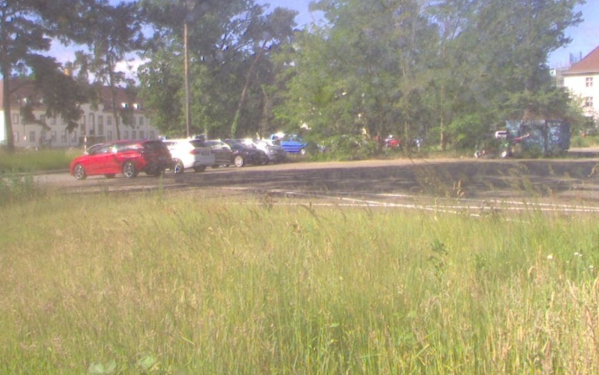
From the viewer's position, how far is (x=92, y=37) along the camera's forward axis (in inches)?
786

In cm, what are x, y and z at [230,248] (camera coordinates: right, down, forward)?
(-68, 56, 603)

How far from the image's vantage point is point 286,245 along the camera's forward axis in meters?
5.85

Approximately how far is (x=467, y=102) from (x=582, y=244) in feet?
83.7

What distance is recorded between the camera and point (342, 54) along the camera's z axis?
29.3 meters

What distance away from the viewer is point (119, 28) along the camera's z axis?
1769 cm

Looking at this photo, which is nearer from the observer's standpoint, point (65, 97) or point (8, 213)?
point (8, 213)

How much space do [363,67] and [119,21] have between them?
19.6 metres

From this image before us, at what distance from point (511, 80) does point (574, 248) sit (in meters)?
27.3

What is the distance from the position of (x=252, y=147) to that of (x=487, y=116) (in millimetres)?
11331

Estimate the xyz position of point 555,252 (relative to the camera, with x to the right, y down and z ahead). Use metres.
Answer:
(1.81, 0.44, 4.50)

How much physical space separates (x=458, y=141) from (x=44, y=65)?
27.2 metres

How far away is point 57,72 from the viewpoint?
42126 millimetres

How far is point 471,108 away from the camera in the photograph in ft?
95.3

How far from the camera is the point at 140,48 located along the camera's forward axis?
18.7 meters

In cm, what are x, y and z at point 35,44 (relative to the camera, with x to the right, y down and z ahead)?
(-1805, -938, 4104)

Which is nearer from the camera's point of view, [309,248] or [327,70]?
[309,248]

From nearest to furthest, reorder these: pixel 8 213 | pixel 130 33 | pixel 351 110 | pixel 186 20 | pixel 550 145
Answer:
pixel 8 213, pixel 130 33, pixel 186 20, pixel 550 145, pixel 351 110

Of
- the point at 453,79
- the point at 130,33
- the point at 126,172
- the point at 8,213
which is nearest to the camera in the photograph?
the point at 8,213

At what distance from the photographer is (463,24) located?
31.4 meters

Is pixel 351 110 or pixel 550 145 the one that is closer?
pixel 550 145

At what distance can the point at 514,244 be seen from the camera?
5605 millimetres

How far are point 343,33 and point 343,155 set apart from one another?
5.85 m
